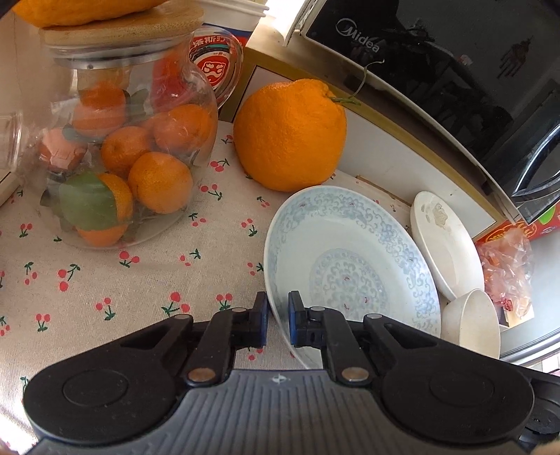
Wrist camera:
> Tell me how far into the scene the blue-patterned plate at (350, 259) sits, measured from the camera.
22 cm
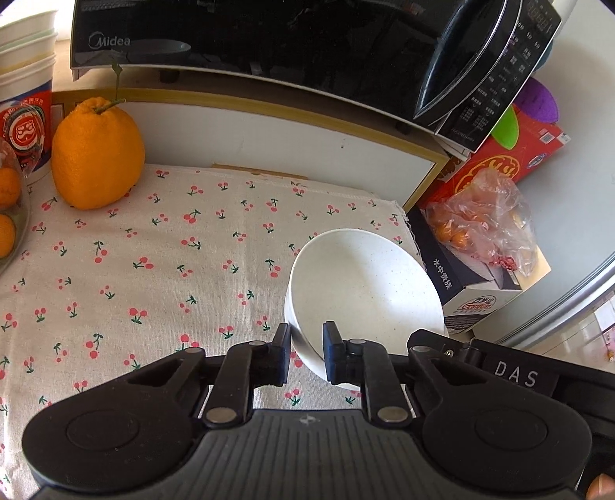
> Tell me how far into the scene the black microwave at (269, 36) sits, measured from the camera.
19 cm
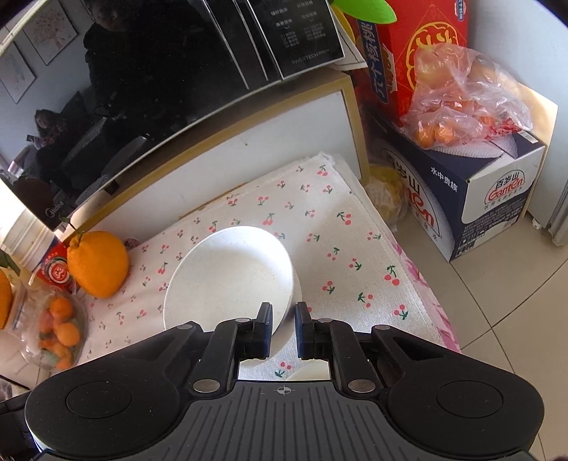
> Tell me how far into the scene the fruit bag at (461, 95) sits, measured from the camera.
31 cm
